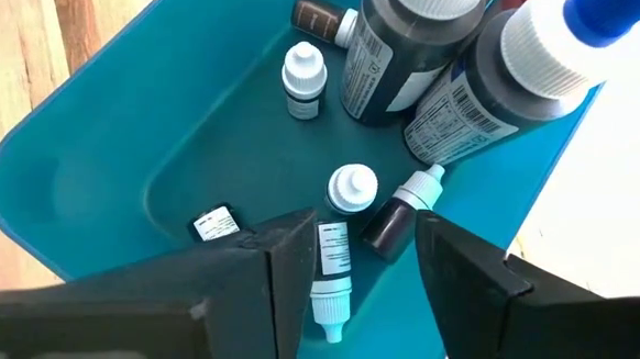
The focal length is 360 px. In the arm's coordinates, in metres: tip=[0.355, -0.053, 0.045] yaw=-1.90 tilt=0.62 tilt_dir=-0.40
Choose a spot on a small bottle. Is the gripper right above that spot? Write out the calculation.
Small bottle: pixel (389, 231)
Going straight down, the gripper lands at: (355, 233)
Offset right in the picture ~ 0.014 m
Offset up in the picture ~ 0.000 m
Picture right, in the arm's axes = (cos(yaw), sin(yaw)) = (cos(-1.90), sin(-1.90)) = (-0.323, -0.946)
Picture up, in the arm's axes = (-sin(yaw), cos(yaw)) = (0.946, -0.323)
Move = offset right * picture right + offset up * picture up = 0.014 * (-0.323, -0.946) + 0.000 * (0.946, -0.323) = (-0.005, -0.013) m
Goal = tip + move = (0.355, -0.053) + (-0.005, -0.013) = (0.350, -0.066) m
Distance to move = sqrt((-0.005)**2 + (-0.013)**2) = 0.014 m
Lined up (within 0.02 m)? 0.014 < 0.02, so yes
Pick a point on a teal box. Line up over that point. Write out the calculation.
Teal box: pixel (165, 135)
Going straight down, the gripper lands at: (355, 233)
Offset right in the picture ~ -0.081 m
Offset up in the picture ~ 0.038 m
Picture right, in the arm's axes = (cos(yaw), sin(yaw)) = (cos(-1.90), sin(-1.90)) = (-0.323, -0.946)
Picture up, in the arm's axes = (-sin(yaw), cos(yaw)) = (0.946, -0.323)
Move = offset right * picture right + offset up * picture up = -0.081 * (-0.323, -0.946) + 0.038 * (0.946, -0.323) = (0.062, 0.064) m
Goal = tip + move = (0.355, -0.053) + (0.062, 0.064) = (0.417, 0.011) m
Distance to move = sqrt(0.062**2 + 0.064**2) = 0.089 m
Already lined up (within 0.02 m)? 0.089 >= 0.02, so no
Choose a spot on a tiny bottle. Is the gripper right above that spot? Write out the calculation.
Tiny bottle: pixel (321, 19)
Going straight down, the gripper lands at: (355, 233)
Offset right in the picture ~ -0.016 m
Offset up in the picture ~ 0.094 m
Picture right, in the arm's axes = (cos(yaw), sin(yaw)) = (cos(-1.90), sin(-1.90)) = (-0.323, -0.946)
Picture up, in the arm's axes = (-sin(yaw), cos(yaw)) = (0.946, -0.323)
Move = offset right * picture right + offset up * picture up = -0.016 * (-0.323, -0.946) + 0.094 * (0.946, -0.323) = (0.094, -0.015) m
Goal = tip + move = (0.355, -0.053) + (0.094, -0.015) = (0.449, -0.068) m
Distance to move = sqrt(0.094**2 + (-0.015)**2) = 0.095 m
Lined up (within 0.02 m)? 0.095 >= 0.02, so no
